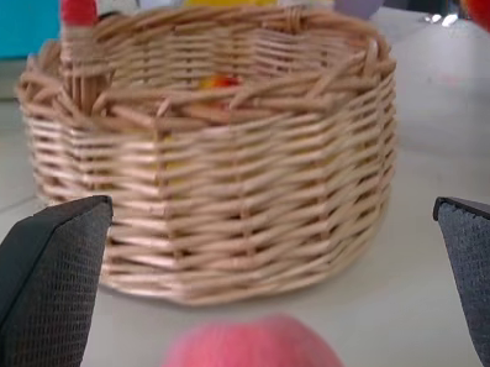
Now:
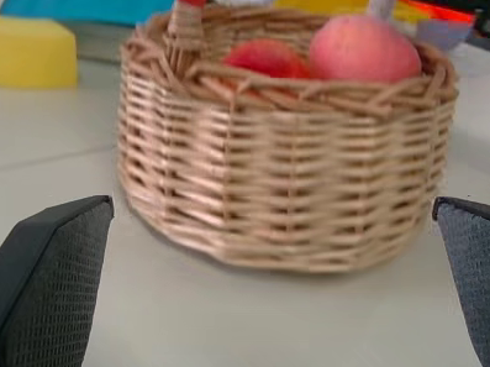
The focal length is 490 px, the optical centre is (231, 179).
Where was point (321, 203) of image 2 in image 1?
[279, 216]
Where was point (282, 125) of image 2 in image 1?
[216, 142]
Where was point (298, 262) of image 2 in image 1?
[267, 285]
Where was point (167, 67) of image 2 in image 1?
[70, 103]
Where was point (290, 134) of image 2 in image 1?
[228, 149]
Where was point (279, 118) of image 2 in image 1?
[212, 134]
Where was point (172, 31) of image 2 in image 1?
[66, 60]
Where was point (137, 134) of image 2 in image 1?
[56, 182]
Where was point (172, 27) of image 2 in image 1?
[65, 56]
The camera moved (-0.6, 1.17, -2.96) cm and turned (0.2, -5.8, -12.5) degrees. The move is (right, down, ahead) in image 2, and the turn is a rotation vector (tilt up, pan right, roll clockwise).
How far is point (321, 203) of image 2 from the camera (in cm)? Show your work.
Same point in image 1: (279, 216)
Lens distortion: small
Corrected for the turn = (279, 216) rotated by (-0.2, 5.8, 12.5) degrees = (320, 233)
Disparity in y = 233 - 203 = 30 px
Pixels from centre = 233 - 179 = 54 px
Depth = (focal length · move down - pixels from centre · move ahead) / disparity = (490 · 1.17 - 54 · (-2.96)) / 30 = (573.3 - (-159.84)) / 30 = 733.14 / 30 = 24.4 cm
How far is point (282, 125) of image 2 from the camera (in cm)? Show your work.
Same point in image 1: (216, 142)
Lens distortion: small
Corrected for the turn = (216, 142) rotated by (-0.2, 5.8, 12.5) degrees = (273, 147)
Disparity in y = 147 - 125 = 22 px
Pixels from centre = 147 - 179 = -32 px
Depth = (focal length · move down - pixels from centre · move ahead) / disparity = (490 · 1.17 - (-32) · (-2.96)) / 22 = (573.3 - 94.72) / 22 = 478.58 / 22 = 21.8 cm
